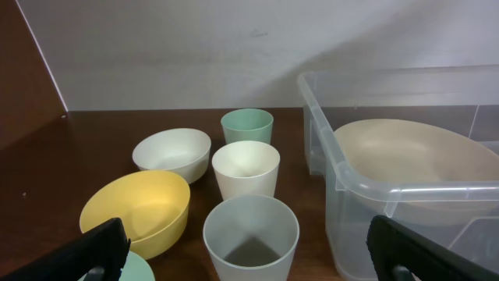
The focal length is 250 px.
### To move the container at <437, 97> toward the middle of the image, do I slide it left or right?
left

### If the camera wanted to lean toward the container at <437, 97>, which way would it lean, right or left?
right

